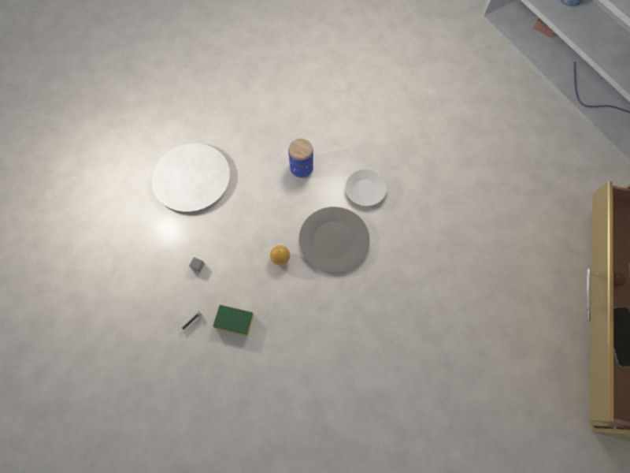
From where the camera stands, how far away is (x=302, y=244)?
55.29 inches

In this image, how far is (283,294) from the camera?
1.36 meters

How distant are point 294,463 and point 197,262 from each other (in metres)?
0.64

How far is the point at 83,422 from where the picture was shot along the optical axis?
121.7 cm

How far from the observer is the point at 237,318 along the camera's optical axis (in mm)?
1296

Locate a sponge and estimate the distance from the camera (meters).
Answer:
[233,320], 1.293 meters

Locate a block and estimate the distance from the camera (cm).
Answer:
[197, 264], 135.9 cm

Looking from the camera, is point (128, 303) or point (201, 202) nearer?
point (128, 303)

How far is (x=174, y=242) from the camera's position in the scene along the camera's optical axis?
4.665 feet

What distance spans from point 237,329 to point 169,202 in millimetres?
497

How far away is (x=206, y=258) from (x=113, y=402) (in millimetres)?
488

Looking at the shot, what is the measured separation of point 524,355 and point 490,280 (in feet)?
0.79

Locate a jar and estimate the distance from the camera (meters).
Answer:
(301, 158), 1.398 meters

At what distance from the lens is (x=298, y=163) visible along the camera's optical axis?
4.667ft

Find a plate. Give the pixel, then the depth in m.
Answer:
(334, 239), 1.421 m

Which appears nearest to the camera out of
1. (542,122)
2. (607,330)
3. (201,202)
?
(607,330)

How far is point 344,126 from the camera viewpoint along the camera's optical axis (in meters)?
1.59

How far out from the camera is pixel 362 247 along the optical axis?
55.17 inches

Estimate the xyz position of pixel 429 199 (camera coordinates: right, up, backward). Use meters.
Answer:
(0.390, 0.125, -1.480)

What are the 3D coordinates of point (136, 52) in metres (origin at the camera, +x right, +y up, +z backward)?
(-0.708, 0.730, -1.728)

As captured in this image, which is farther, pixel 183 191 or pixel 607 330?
pixel 183 191
